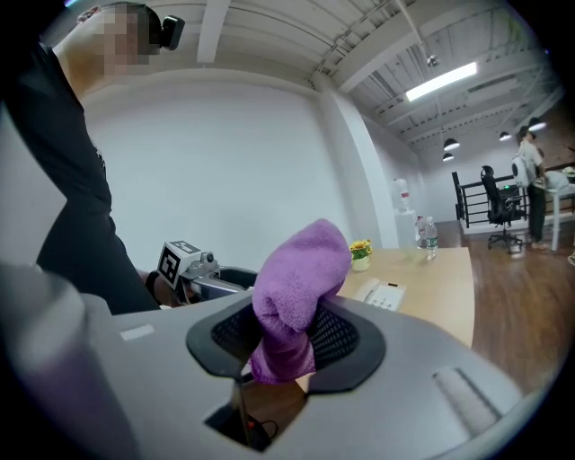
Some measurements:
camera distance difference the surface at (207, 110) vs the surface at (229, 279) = 51.1 cm.
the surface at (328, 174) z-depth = 129.1 cm.
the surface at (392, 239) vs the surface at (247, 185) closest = The surface at (247, 185).
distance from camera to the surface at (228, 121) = 85.1 cm.
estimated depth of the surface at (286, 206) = 103.4 cm.
